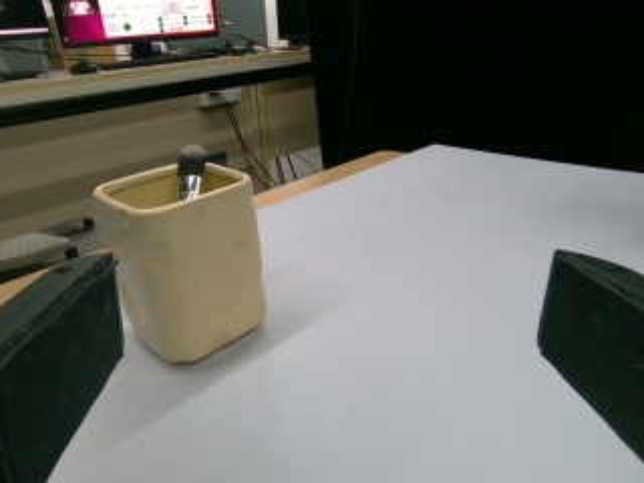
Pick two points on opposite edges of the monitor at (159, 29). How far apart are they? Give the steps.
Actual size ≈ 61.9 cm
Endpoints: (57, 29), (218, 29)
Size in pixels = 218 − 57 = 161 px
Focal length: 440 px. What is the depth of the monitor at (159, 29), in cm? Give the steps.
Depth = focal length × actual size ÷ size in pixels = 440 × 61.9 ÷ 161 = 169.2 cm
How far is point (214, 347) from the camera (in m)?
0.286
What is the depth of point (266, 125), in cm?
179.8
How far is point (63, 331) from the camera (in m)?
0.071
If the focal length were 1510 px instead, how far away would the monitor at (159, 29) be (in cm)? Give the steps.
Depth = focal length × actual size ÷ size in pixels = 1510 × 61.9 ÷ 161 = 580.6 cm
